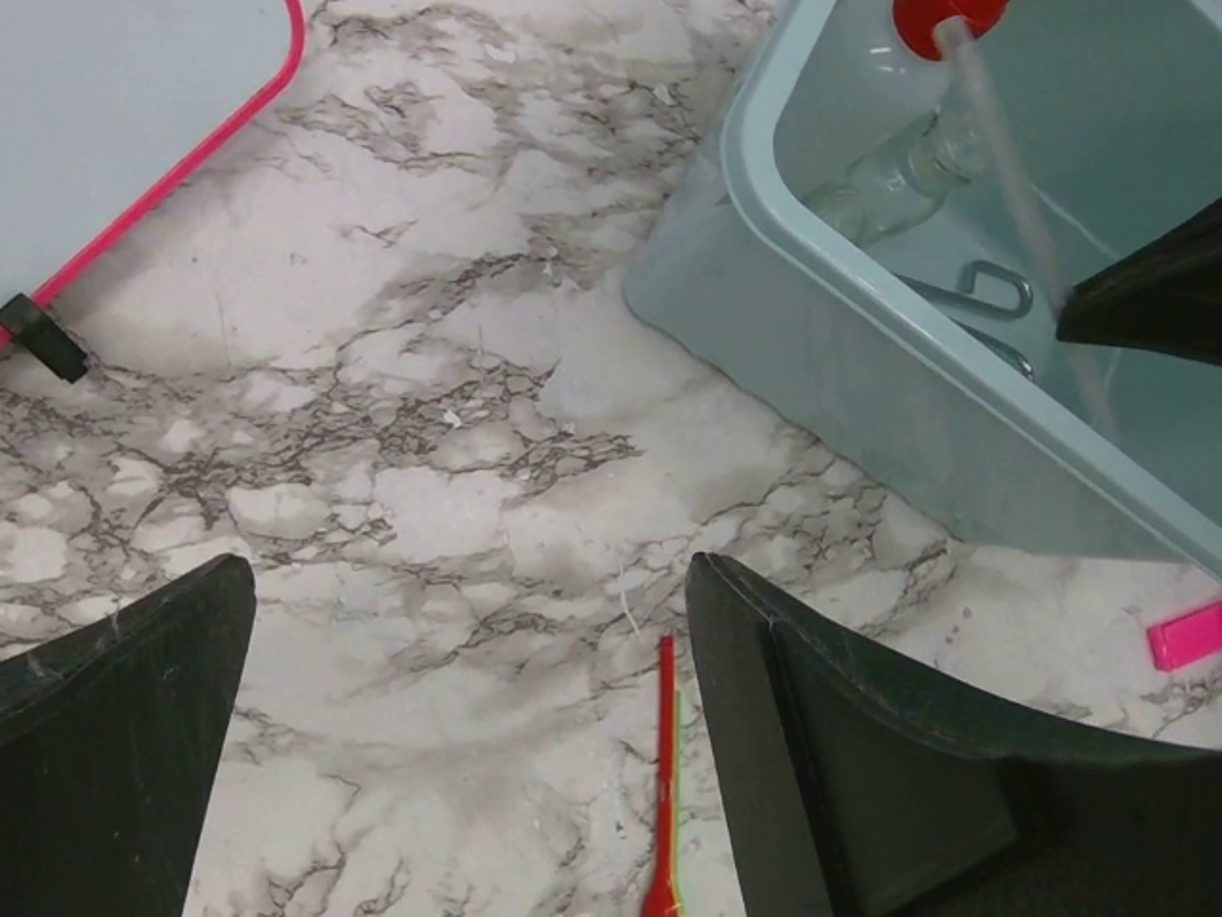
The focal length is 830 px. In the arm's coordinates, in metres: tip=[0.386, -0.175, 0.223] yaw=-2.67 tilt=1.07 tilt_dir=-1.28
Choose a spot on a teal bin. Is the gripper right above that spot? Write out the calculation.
Teal bin: pixel (1150, 100)
Spot straight below the gripper: (337, 595)
Offset right in the image ~ 0.339 m
Offset up in the image ~ 0.219 m
Image right, in the arm's axes = (cos(yaw), sin(yaw)) = (cos(-2.67), sin(-2.67)) = (-0.891, -0.454)
Image up, in the arm's axes = (-sin(yaw), cos(yaw)) = (0.454, -0.891)
Move = offset right * image right + offset up * image up = 0.339 * (-0.891, -0.454) + 0.219 * (0.454, -0.891) = (-0.203, -0.349) m
New position = tip + move = (0.386, -0.175) + (-0.203, -0.349) = (0.183, -0.524) m
Distance to move = sqrt((-0.203)**2 + (-0.349)**2) = 0.404 m
Lined up (within 0.02 m)? 0.404 >= 0.02, so no
